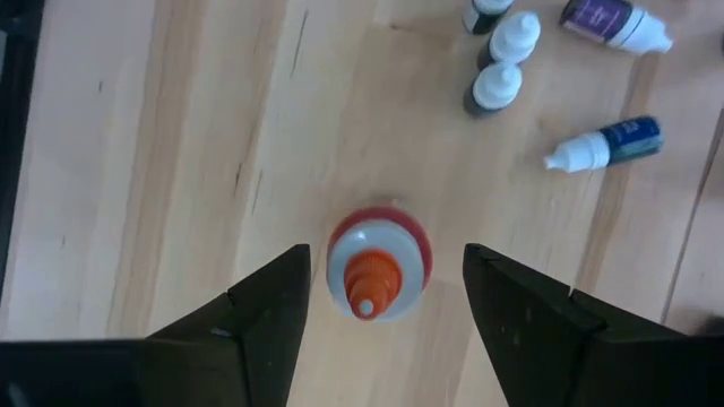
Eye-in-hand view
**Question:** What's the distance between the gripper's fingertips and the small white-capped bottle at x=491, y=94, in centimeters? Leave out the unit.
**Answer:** 8.6

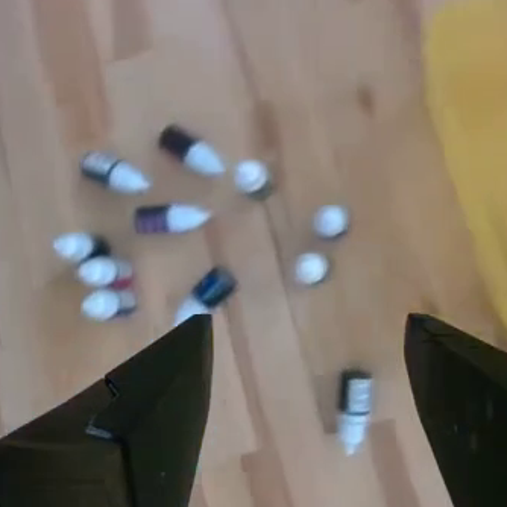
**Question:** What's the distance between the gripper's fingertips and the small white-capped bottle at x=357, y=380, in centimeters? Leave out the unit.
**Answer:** 19.3

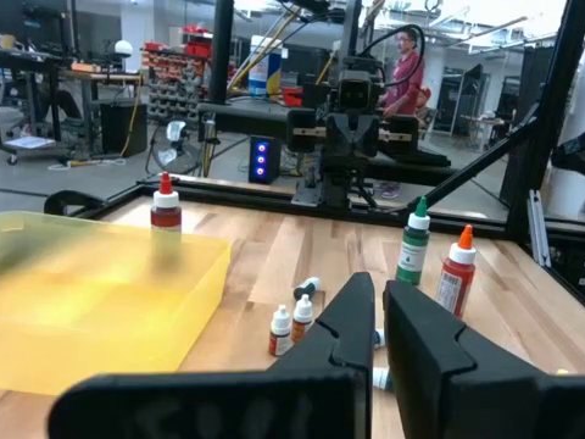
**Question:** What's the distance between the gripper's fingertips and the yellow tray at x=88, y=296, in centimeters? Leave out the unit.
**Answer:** 33.5

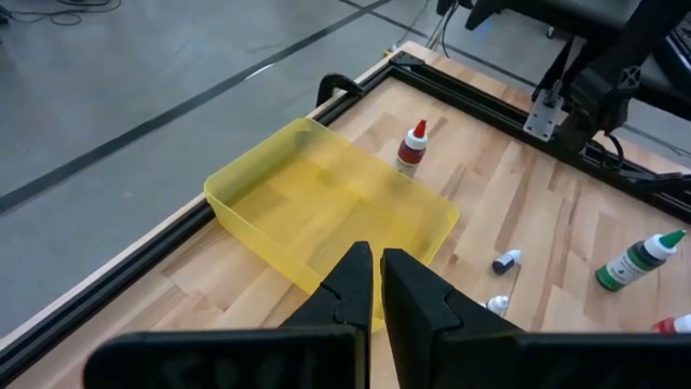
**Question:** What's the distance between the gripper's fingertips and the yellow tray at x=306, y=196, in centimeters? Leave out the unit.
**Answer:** 38.5

